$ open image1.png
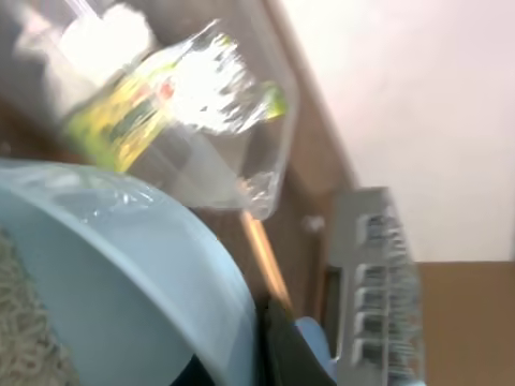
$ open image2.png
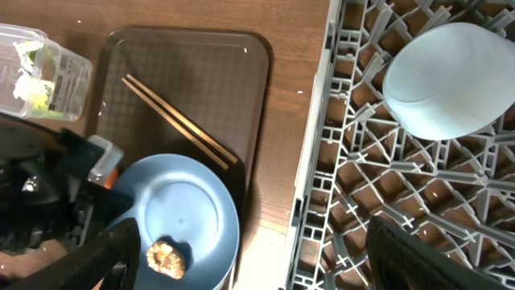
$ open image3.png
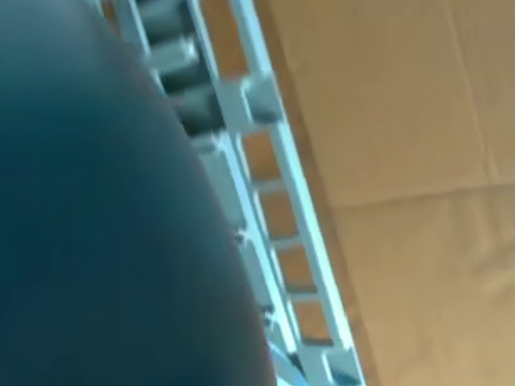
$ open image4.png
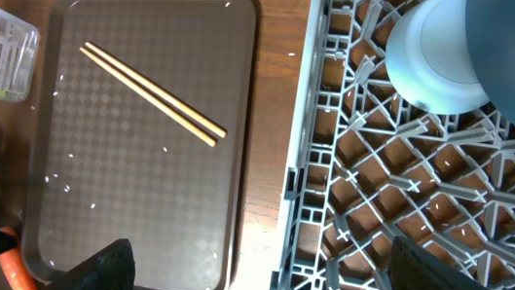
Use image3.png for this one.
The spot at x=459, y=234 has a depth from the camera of 49.2cm.
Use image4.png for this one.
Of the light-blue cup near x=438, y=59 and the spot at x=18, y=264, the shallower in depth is the light-blue cup near x=438, y=59.
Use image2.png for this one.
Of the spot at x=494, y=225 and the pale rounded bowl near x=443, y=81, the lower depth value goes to the pale rounded bowl near x=443, y=81.
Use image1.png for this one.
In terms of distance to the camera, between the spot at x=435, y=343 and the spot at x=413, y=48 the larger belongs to the spot at x=435, y=343.
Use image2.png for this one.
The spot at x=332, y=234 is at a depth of 34.1cm.
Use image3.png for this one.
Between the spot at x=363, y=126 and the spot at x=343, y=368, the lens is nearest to the spot at x=343, y=368.
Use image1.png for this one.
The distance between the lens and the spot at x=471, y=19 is 50.6cm.
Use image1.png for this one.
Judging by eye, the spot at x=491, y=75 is 57.8cm from the camera.
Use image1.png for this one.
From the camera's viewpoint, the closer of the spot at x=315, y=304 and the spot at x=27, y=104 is the spot at x=27, y=104.
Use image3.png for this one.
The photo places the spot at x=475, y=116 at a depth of 44.3cm.
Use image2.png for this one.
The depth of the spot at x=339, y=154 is 34.1cm.
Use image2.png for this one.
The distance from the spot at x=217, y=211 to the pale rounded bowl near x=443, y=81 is 31.6cm.
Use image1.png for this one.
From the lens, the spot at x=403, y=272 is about 86.5cm away.
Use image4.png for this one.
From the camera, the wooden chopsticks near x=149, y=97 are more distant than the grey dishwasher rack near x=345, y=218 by 6.0cm.
